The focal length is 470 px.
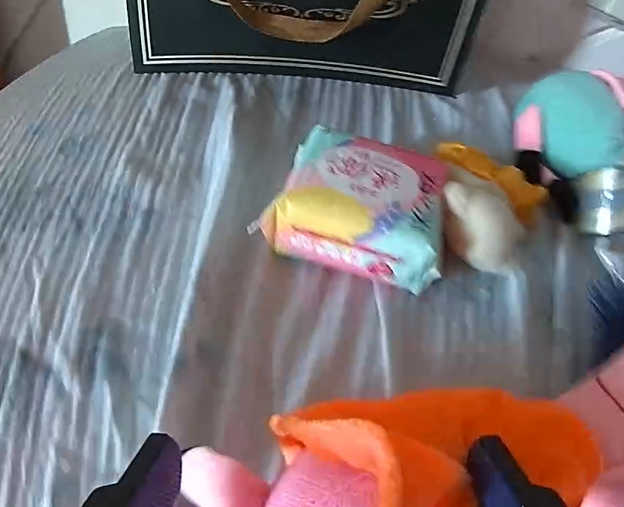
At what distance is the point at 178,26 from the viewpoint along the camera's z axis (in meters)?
0.326

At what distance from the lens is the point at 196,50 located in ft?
1.131

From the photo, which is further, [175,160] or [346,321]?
[175,160]

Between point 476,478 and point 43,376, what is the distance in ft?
0.658

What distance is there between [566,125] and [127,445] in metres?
0.333

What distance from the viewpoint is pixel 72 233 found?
0.251 metres

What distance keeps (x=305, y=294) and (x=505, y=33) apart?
15.47 inches

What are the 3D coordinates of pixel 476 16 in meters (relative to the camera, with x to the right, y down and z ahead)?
(0.129, -0.195, 0.321)

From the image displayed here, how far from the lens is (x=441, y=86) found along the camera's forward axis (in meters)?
0.375

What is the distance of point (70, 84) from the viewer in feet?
1.146

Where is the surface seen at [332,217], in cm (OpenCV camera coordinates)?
(1.0, -1.7, 22.0)

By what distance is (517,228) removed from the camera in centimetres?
26.3

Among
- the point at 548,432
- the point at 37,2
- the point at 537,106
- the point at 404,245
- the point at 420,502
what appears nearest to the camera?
the point at 420,502

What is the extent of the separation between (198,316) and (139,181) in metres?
0.110

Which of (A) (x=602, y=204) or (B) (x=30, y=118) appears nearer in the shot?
(A) (x=602, y=204)

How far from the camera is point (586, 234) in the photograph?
0.285 meters

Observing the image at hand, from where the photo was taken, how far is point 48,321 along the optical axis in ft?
0.704

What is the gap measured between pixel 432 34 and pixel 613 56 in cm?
28.3

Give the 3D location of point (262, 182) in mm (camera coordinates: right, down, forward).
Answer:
(-30, -44, 287)

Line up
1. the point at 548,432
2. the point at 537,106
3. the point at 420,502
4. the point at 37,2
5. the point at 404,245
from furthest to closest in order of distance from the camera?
1. the point at 37,2
2. the point at 537,106
3. the point at 404,245
4. the point at 548,432
5. the point at 420,502

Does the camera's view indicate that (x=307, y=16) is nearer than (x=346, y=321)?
No

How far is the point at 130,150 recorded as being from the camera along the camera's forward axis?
0.297 m

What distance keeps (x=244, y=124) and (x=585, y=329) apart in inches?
10.44
